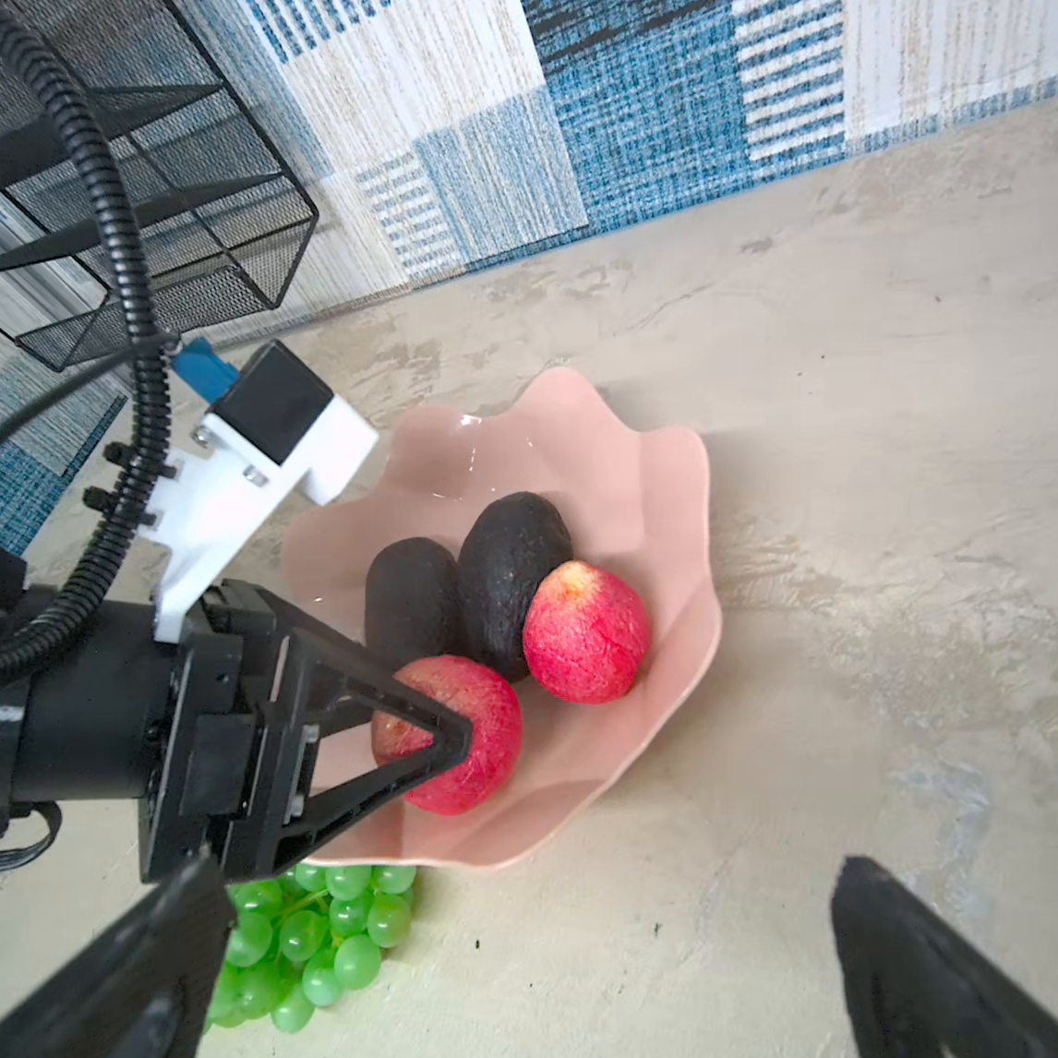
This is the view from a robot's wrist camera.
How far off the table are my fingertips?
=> 18.1 cm
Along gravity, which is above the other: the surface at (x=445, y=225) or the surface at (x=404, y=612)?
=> the surface at (x=404, y=612)
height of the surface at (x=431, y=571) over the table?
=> 5.4 cm
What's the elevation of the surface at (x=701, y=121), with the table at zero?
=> 3.9 cm
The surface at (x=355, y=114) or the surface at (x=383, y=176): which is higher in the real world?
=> the surface at (x=355, y=114)
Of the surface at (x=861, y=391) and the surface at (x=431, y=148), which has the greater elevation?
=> the surface at (x=431, y=148)
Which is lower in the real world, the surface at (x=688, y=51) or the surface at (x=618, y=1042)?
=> the surface at (x=618, y=1042)
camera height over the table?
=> 27.8 cm
